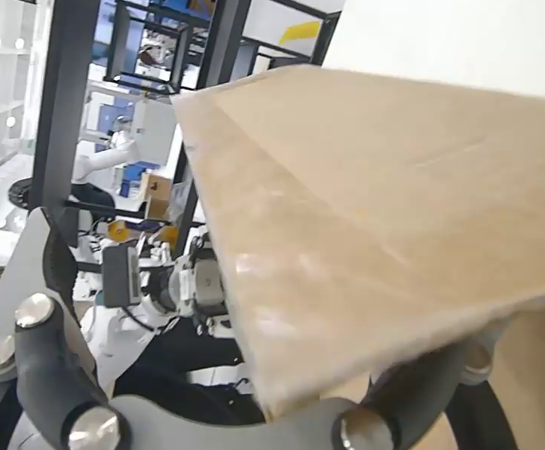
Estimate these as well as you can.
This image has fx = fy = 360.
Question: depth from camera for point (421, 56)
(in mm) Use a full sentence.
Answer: The depth of point (421, 56) is 405 millimeters.

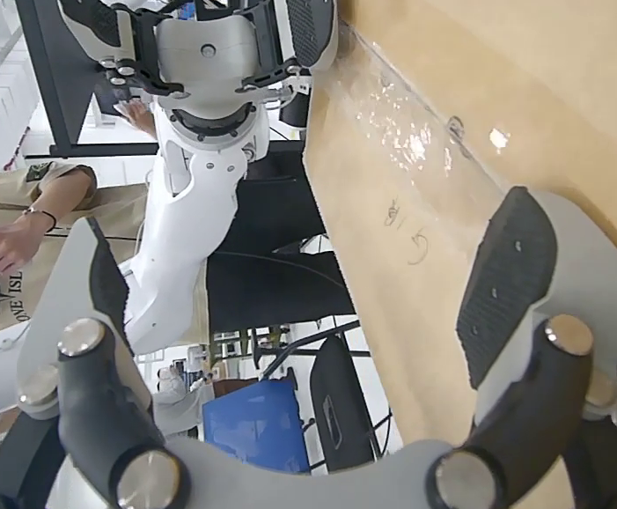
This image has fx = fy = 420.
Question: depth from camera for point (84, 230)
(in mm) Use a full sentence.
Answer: The depth of point (84, 230) is 109 millimeters.

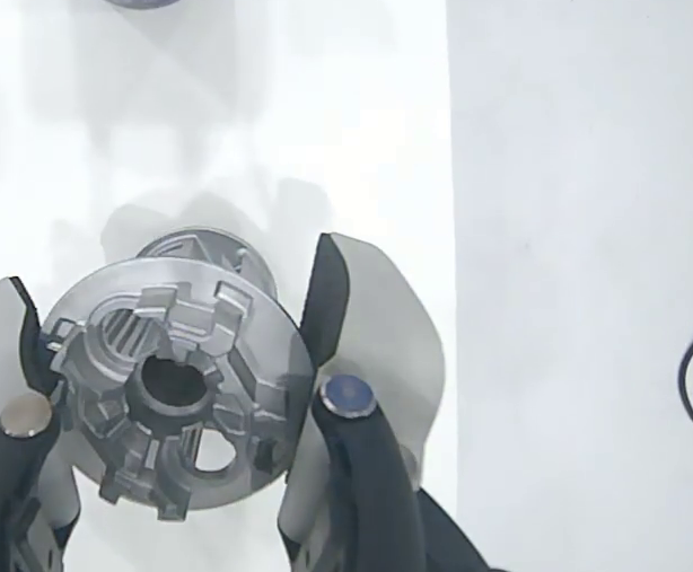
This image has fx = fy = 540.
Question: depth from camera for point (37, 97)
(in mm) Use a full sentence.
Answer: The depth of point (37, 97) is 133 millimeters.

